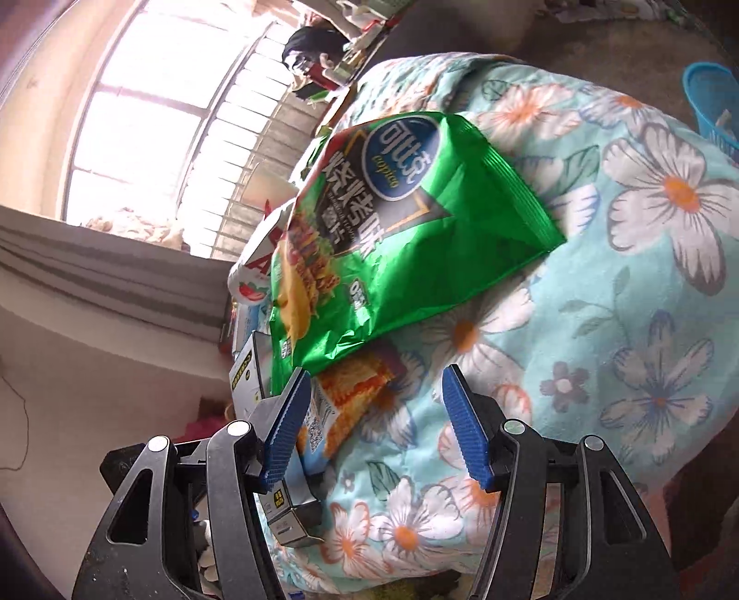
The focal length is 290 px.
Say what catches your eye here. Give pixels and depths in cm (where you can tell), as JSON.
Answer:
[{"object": "blue basket", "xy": [713, 102]}, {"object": "orange snack wrapper", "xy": [356, 402], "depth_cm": 16.2}, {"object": "green chips bag", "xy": [407, 231], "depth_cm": 13.5}]

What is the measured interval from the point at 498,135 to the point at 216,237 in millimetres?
2514

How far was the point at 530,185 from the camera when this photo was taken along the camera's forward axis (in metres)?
0.11

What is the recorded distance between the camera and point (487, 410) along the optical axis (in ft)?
0.28

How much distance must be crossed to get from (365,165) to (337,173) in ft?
0.08

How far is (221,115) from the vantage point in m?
1.53

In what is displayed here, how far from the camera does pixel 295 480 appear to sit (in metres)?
0.19

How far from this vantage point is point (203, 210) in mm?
1925

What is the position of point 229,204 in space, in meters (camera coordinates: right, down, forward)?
(-1.232, -0.817, 2.005)

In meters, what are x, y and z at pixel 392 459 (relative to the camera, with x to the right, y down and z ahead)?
(0.008, 0.090, 0.145)

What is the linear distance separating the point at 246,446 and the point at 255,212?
2.45 metres

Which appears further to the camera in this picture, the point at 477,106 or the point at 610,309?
the point at 477,106

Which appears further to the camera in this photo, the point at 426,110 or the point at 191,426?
the point at 191,426

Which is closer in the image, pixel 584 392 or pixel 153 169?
pixel 584 392

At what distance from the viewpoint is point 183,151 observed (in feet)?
5.38

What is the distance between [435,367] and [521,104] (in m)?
0.17

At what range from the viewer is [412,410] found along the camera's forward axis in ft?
0.47

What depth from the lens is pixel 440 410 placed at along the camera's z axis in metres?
0.13
